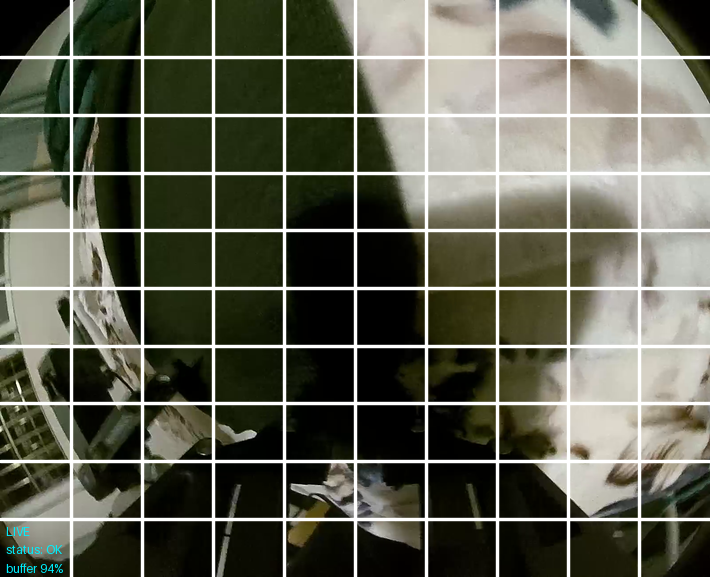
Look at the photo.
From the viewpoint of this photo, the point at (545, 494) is 44 millimeters away.
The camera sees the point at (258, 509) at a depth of 45 millimeters.
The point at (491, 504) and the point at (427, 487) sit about 18 millimeters from each other.
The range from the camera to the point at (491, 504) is 46 millimeters.
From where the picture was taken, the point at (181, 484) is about 48 millimeters away.
